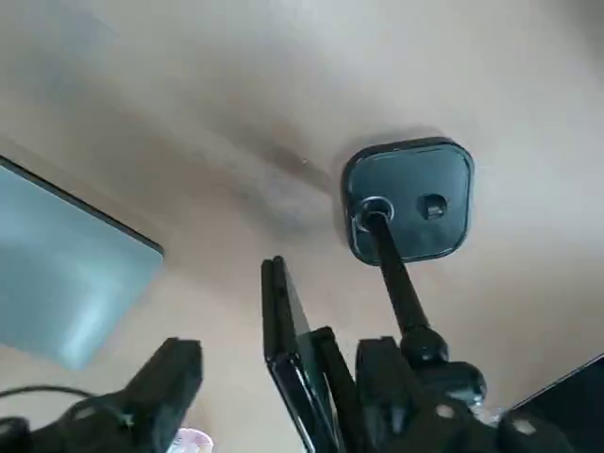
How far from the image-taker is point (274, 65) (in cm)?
29.8

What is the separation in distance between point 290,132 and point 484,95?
17.6cm

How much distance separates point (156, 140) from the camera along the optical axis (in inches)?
12.64

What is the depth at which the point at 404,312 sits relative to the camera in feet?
0.748

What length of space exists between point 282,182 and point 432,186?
14.1 centimetres

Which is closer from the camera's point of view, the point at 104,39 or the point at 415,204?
the point at 104,39

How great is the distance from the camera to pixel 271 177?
34.6cm

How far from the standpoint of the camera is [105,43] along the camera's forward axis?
28.2 centimetres

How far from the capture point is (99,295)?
1.268 ft

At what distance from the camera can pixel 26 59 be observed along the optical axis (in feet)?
0.930

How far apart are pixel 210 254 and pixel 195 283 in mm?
43

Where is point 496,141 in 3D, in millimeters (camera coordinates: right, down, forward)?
(181, -84, 343)

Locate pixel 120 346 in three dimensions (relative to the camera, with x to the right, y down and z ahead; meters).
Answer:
(-0.222, 0.140, 0.436)

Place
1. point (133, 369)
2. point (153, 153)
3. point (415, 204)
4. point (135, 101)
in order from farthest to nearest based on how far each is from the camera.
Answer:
point (133, 369) > point (415, 204) > point (153, 153) > point (135, 101)

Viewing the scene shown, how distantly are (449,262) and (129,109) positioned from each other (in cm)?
35.5

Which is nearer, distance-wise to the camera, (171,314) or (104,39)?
(104,39)

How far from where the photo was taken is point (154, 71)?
0.964 ft

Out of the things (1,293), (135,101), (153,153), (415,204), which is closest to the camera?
(135,101)

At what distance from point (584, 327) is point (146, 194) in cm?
55.9

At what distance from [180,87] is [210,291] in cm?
21.4

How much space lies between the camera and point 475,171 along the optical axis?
35.6 centimetres

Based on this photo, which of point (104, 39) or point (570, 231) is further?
point (570, 231)

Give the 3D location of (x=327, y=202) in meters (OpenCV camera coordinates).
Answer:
(0.023, -0.028, 0.362)
